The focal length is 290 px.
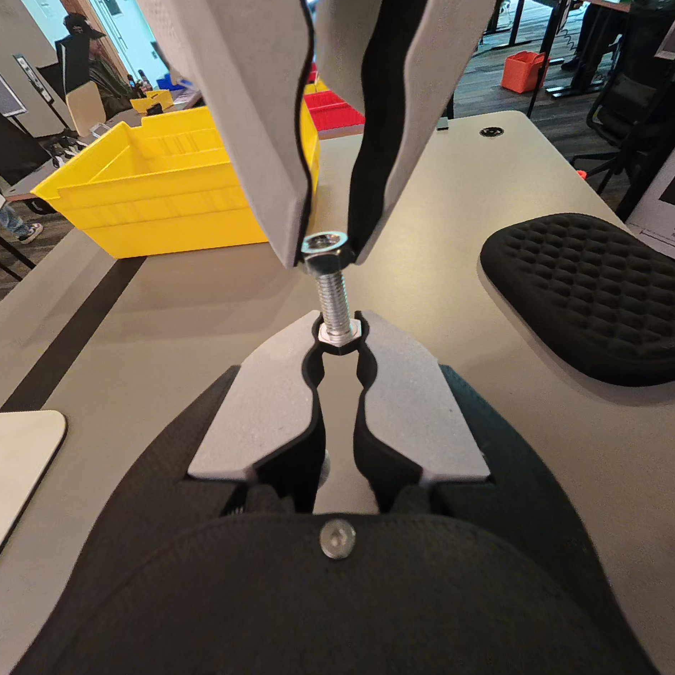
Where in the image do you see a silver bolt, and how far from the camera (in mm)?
(332, 296), 97 mm

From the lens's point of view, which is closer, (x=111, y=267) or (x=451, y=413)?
(x=451, y=413)

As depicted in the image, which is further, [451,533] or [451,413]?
[451,413]

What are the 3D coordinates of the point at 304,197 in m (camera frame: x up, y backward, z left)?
(0.033, -0.069, 0.008)

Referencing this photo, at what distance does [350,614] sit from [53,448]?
315 millimetres

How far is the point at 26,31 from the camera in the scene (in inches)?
166.09

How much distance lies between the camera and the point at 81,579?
4.8 cm

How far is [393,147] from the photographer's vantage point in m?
0.07

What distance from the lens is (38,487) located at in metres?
0.23

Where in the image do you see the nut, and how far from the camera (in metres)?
(328, 262), 0.086 metres

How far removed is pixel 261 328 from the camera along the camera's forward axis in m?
0.29

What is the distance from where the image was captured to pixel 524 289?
9.65 inches

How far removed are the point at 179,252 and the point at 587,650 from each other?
1.489 feet

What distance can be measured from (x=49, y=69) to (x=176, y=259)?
3.86 metres

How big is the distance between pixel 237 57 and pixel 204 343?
272 mm

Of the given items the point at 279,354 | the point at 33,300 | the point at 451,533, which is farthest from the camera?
the point at 33,300

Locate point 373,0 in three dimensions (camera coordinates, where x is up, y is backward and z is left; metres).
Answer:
(0.082, -0.071, -0.009)

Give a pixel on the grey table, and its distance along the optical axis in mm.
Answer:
(442, 203), 369 mm

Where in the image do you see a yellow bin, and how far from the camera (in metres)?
(163, 188), 0.307 metres

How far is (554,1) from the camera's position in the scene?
3009mm

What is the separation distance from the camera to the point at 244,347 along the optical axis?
10.96 inches
